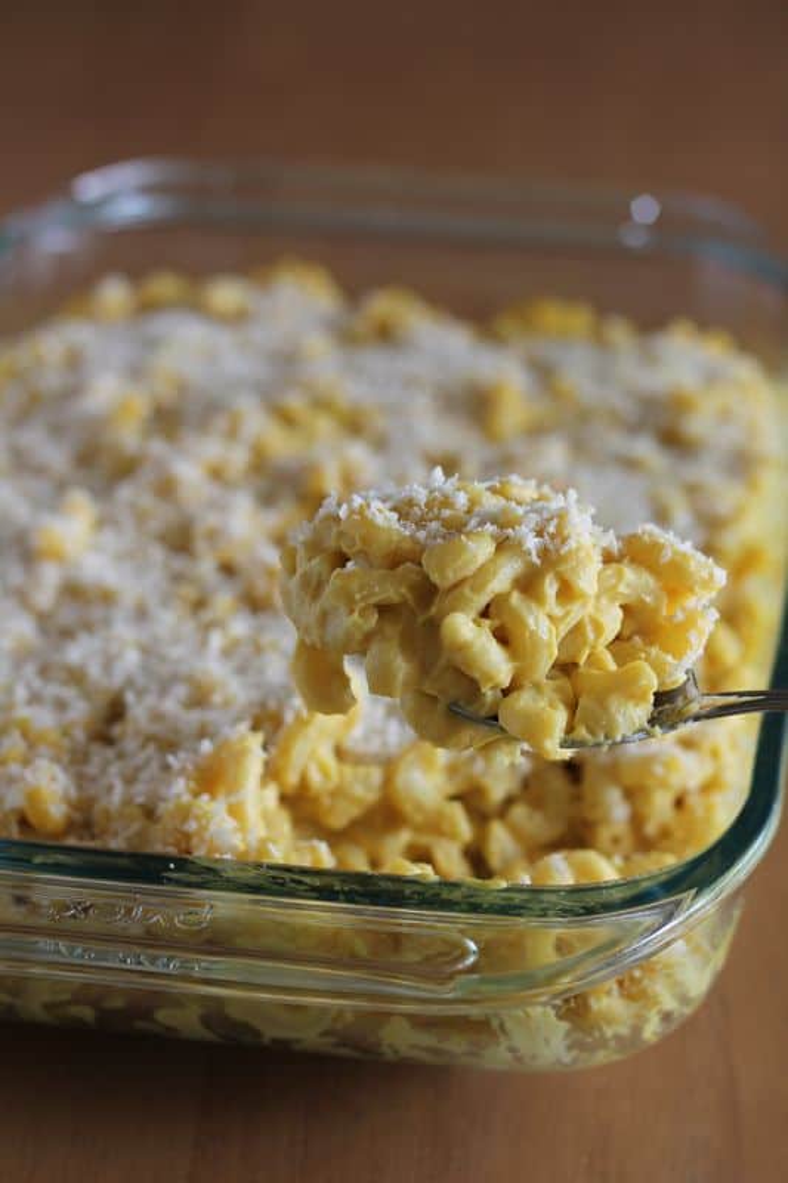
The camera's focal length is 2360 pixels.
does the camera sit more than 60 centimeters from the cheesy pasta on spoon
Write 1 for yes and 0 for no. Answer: 0
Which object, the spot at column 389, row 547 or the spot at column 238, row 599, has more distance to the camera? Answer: spot at column 238, row 599
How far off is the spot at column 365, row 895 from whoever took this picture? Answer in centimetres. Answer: 44
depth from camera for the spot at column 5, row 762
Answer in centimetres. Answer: 49
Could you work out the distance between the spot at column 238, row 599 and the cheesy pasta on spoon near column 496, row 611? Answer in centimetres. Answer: 12
